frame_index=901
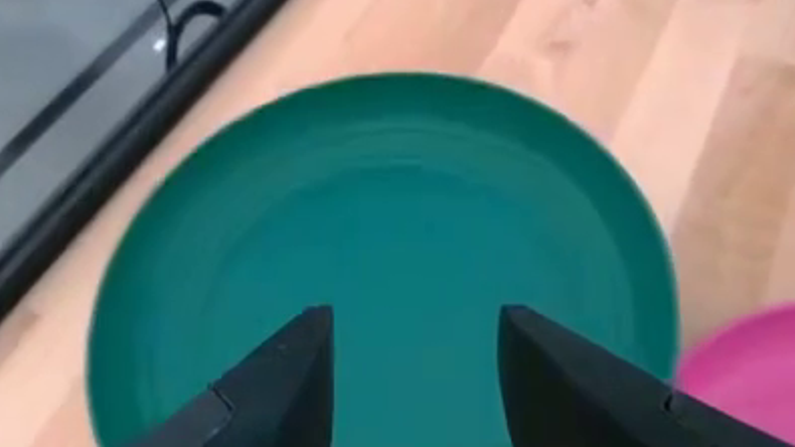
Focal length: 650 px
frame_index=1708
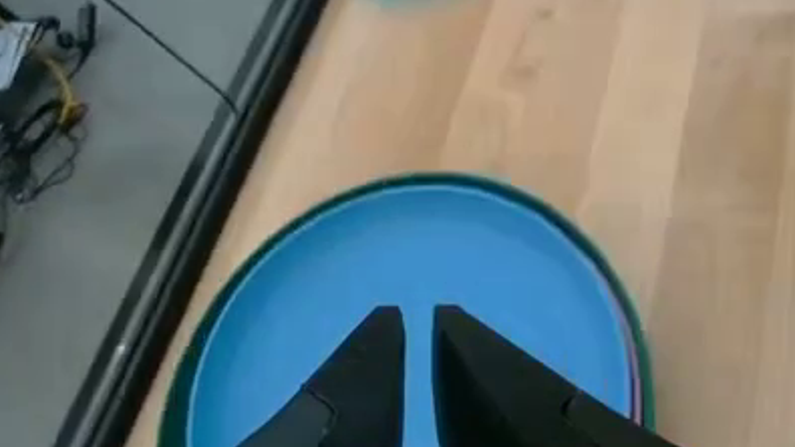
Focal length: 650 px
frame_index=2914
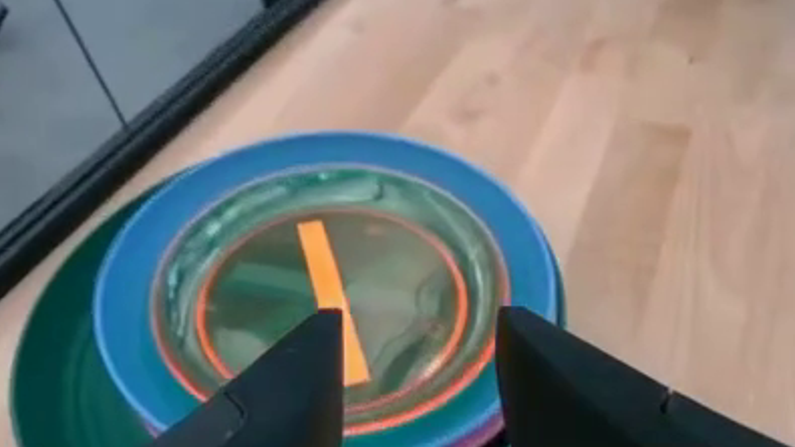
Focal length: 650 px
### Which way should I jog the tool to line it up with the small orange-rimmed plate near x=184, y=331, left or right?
left

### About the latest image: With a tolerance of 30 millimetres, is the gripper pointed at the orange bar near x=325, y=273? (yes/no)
no

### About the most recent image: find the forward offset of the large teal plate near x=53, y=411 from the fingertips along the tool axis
144 millimetres

